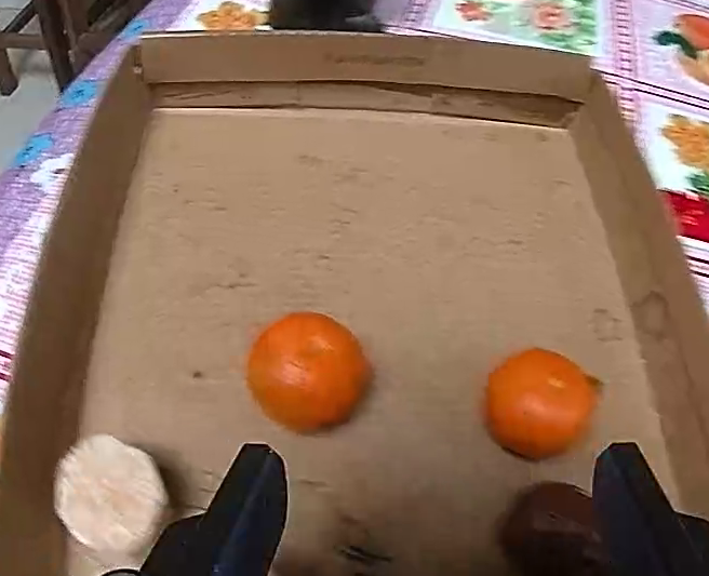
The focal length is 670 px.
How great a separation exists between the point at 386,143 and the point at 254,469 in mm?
193

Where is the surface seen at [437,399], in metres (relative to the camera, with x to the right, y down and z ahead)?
(0.026, 0.036, 0.210)

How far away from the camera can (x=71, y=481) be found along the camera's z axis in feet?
0.536

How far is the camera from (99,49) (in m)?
1.381

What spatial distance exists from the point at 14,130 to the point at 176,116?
137.3cm

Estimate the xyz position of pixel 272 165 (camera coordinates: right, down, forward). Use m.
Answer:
(-0.034, -0.049, 0.266)

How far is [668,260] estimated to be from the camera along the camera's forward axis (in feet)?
0.715

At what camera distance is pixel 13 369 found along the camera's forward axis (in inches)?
6.64

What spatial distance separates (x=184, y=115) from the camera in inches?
11.10

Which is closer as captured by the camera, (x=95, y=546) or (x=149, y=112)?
(x=95, y=546)

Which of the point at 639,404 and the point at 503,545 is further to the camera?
the point at 639,404

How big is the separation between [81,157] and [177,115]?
0.072 metres

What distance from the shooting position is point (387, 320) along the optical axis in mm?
227

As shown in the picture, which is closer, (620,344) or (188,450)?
(188,450)

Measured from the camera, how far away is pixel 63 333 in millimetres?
199

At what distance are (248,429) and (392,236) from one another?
0.092m

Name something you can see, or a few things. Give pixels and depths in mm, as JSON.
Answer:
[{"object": "shallow cardboard box", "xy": [72, 249], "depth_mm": 210}, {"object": "pale round fruit", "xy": [110, 494], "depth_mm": 164}]

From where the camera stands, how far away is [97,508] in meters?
0.161
